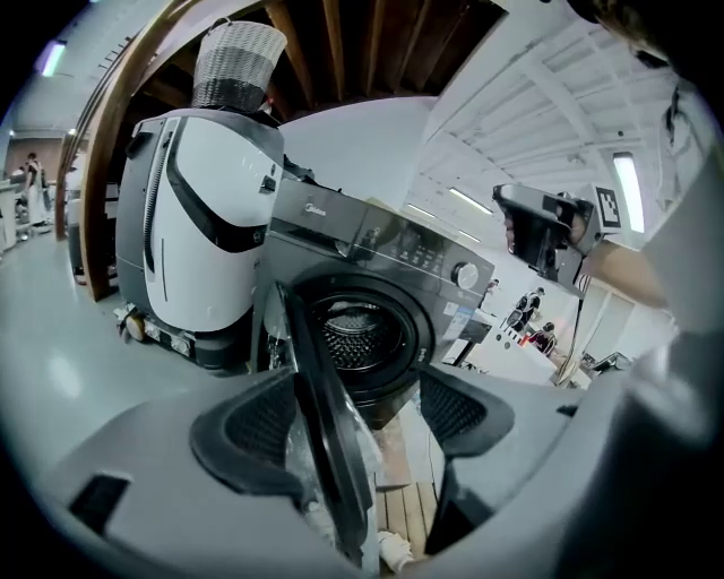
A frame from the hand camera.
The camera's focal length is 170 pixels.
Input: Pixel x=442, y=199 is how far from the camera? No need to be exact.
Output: 171 in
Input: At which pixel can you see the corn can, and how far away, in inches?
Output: corn can not visible
